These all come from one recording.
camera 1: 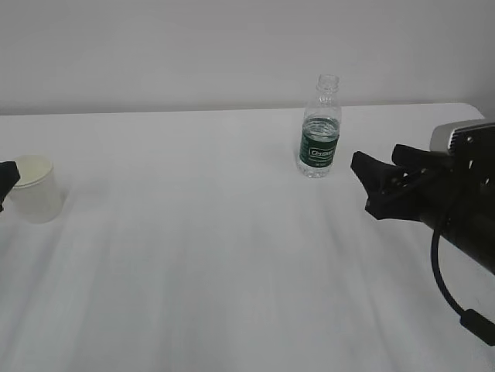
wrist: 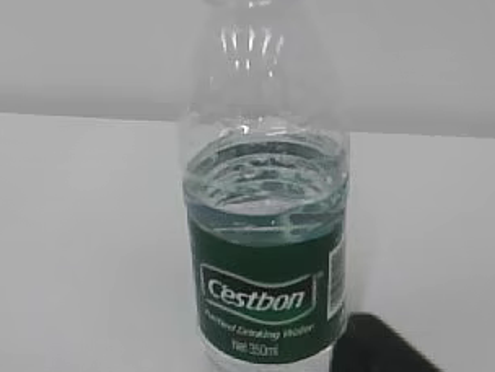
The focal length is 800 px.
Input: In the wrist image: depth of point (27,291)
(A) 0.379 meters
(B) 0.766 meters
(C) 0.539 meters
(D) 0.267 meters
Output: (A) 0.379 meters
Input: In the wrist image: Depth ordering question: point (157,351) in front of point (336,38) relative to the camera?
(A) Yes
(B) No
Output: (A) Yes
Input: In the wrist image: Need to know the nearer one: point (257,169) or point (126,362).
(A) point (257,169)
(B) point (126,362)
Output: (A) point (257,169)
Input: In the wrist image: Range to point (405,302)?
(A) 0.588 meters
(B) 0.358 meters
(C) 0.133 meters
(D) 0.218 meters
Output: (B) 0.358 meters
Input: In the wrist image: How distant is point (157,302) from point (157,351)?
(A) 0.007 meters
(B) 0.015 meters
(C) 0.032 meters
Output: (C) 0.032 meters
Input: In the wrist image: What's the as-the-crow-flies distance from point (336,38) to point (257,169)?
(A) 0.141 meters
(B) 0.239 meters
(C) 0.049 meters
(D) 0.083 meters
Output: (B) 0.239 meters
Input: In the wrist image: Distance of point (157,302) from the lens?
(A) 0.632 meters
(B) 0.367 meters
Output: (B) 0.367 meters
